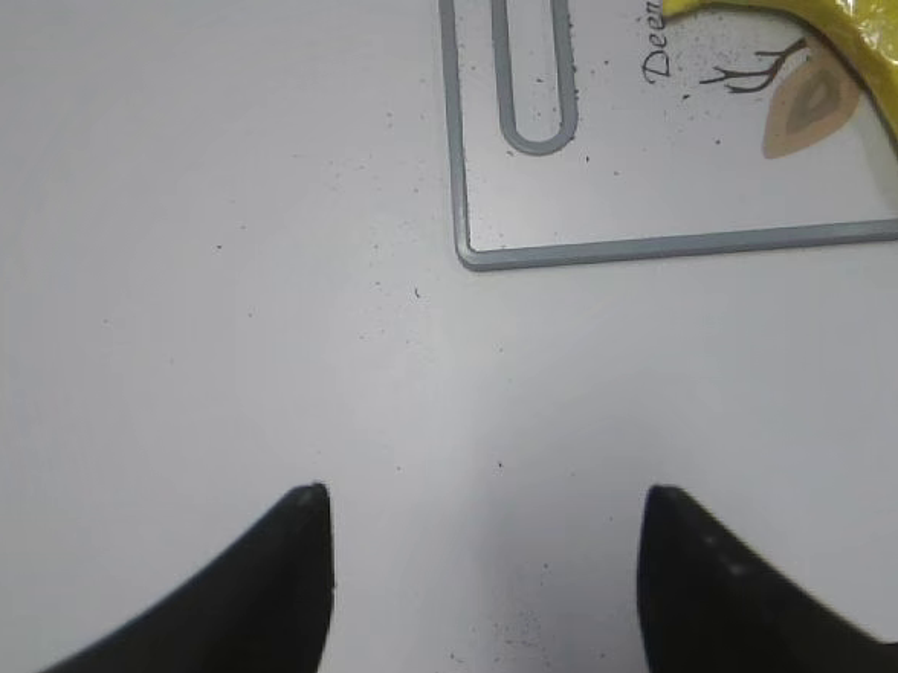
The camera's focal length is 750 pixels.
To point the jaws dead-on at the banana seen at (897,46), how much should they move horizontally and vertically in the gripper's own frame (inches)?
8 inches to the right and 3 inches up.

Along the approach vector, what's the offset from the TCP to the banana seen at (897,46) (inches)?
~11 inches.

